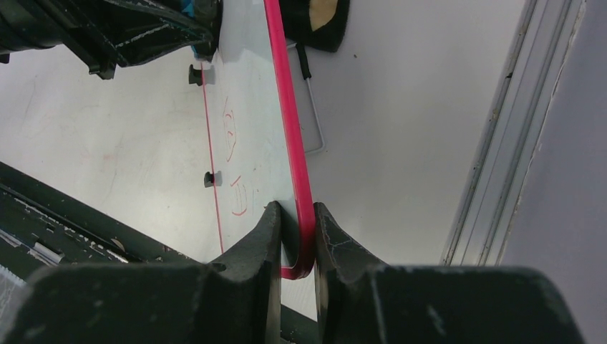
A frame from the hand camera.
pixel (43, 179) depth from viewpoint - 21.5 in
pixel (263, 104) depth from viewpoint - 6.4 in
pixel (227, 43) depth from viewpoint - 10.0 in
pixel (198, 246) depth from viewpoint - 16.9 in
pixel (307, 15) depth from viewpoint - 16.0 in
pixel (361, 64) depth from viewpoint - 15.5 in
